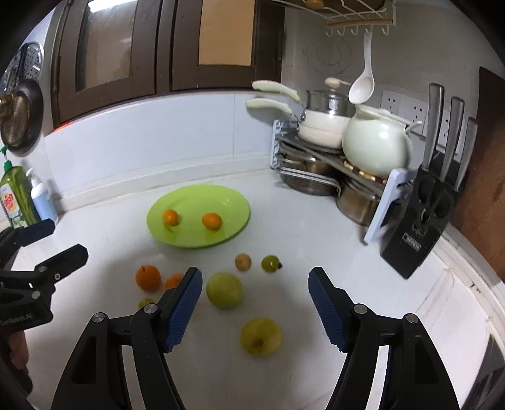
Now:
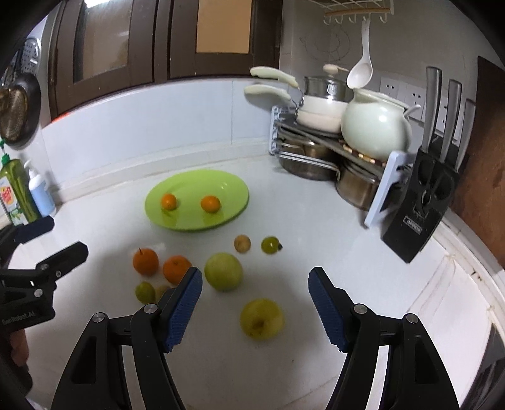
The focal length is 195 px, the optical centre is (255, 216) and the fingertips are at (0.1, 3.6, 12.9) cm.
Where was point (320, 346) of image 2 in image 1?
[318, 358]
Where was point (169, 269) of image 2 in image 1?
[171, 285]
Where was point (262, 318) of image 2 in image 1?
[262, 337]
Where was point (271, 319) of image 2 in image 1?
[270, 338]
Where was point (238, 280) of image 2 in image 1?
[239, 298]
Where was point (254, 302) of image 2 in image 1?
[254, 322]
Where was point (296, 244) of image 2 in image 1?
[296, 261]
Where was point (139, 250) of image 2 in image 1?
[142, 267]
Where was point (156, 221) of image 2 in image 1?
[157, 236]
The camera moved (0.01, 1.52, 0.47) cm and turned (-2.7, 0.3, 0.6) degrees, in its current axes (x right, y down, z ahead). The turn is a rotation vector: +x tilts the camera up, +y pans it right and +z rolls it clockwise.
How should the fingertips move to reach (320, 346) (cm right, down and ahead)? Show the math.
In image 1: (318, 358)
Lens distortion: too large to triangulate
Estimated depth ≈ 18.4 cm
Right of the camera ≈ 7.7 cm
Down from the camera ≈ 15.3 cm
Offset = (right, down, depth) − fingertips = (7.7, 15.3, 18.4) − (0.1, 3.6, 12.9) = (7.6, 11.7, 5.5) cm
Between the fingers? no
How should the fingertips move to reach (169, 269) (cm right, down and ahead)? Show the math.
In image 1: (171, 285)
Lens distortion: too large to triangulate
Estimated depth ≈ 22.7 cm
Right of the camera ≈ -11.1 cm
Down from the camera ≈ 6.8 cm
Offset = (right, down, depth) − fingertips = (-11.1, 6.8, 22.7) − (0.1, 3.6, 12.9) = (-11.2, 3.2, 9.8) cm
Between the fingers? no
